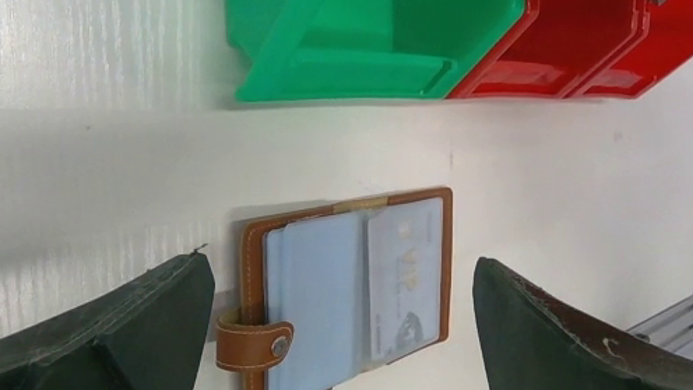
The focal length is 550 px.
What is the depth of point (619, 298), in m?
0.559
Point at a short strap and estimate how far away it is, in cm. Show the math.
Pixel: (254, 345)
Edge pixels: (217, 336), (286, 353)
Size in pixels = √((286 - 217)² + (353 - 336)²) = 71 px
Real size ≈ 3.3 cm
Depth = focal length × real size / size in pixels = 550 × 3.3 / 71 = 25.6 cm
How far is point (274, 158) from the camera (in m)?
0.264
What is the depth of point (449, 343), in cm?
37.8
